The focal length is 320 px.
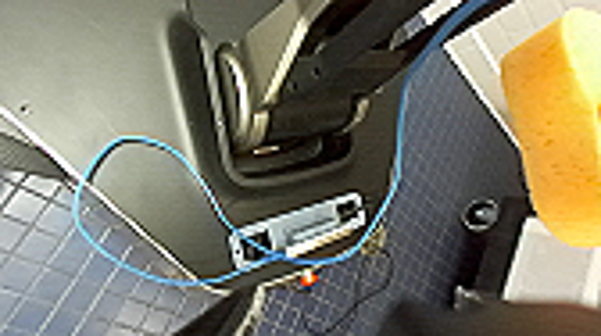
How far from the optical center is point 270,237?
421mm

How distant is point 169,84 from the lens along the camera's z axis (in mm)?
376

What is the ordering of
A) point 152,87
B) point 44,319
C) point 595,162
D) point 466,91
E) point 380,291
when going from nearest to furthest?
point 595,162 → point 152,87 → point 44,319 → point 380,291 → point 466,91

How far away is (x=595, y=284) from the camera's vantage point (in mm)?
861

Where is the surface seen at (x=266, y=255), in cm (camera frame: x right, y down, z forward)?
(-3.9, 10.2, 41.6)

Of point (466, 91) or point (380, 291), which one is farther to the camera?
point (466, 91)

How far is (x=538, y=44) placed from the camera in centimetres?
29.4

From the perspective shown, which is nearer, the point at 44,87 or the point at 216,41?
the point at 44,87

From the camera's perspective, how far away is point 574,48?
0.28m

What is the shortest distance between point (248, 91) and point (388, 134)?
30.0 cm

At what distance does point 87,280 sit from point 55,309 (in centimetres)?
6.6

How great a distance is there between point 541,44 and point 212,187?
36.5 cm

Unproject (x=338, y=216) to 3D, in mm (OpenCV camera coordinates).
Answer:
(63, 59, 482)

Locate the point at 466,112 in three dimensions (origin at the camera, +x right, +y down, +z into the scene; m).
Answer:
(0.687, -0.260, 1.287)

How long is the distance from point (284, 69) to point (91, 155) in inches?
8.49

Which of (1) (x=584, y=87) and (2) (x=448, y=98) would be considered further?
(2) (x=448, y=98)

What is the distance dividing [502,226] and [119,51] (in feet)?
3.96

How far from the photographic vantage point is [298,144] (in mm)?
502

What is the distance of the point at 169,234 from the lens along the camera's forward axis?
36.3 cm

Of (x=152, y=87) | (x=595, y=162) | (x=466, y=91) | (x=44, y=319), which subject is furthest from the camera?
(x=466, y=91)

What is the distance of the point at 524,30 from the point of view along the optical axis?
1023 mm

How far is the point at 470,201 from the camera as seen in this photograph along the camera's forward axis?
1311 millimetres

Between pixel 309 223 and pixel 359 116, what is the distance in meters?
0.16
